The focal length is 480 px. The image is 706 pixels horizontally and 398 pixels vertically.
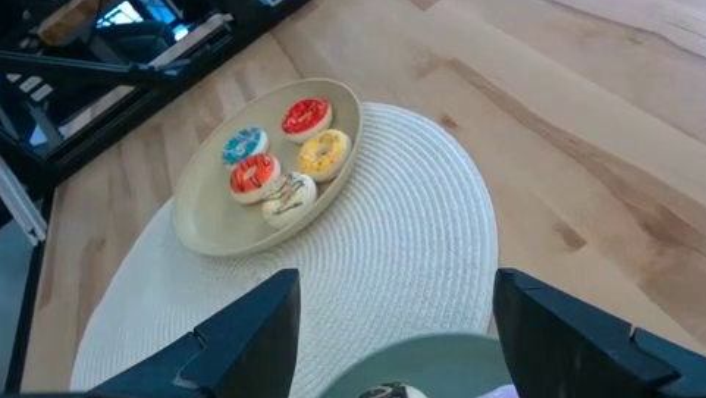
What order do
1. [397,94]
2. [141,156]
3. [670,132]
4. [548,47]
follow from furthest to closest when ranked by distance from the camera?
1. [141,156]
2. [397,94]
3. [548,47]
4. [670,132]

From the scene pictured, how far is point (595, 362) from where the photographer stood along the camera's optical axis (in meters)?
0.071

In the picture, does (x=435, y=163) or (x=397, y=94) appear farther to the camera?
(x=397, y=94)

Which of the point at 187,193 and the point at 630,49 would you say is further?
the point at 187,193

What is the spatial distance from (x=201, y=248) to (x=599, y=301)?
299mm

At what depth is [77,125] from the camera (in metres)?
0.728

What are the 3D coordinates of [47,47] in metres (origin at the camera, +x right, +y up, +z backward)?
(-0.960, 0.475, -1.531)

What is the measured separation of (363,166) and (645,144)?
200 mm

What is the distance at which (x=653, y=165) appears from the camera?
0.278 m

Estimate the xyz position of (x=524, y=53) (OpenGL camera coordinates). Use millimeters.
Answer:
(140, 118, -391)

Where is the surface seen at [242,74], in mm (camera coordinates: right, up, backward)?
(-138, 157, -612)

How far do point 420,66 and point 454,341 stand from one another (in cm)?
28.0

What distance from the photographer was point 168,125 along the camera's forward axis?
62.6 centimetres

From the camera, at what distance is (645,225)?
259 mm

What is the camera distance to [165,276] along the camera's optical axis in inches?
16.83

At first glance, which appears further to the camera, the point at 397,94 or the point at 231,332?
the point at 397,94

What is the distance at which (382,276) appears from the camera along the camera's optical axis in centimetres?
31.8

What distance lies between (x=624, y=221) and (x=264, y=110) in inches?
13.62

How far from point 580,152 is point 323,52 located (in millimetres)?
329

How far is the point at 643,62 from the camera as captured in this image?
0.328m

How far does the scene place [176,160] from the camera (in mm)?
555

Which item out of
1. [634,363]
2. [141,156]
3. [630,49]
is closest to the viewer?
[634,363]

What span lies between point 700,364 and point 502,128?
0.995 ft
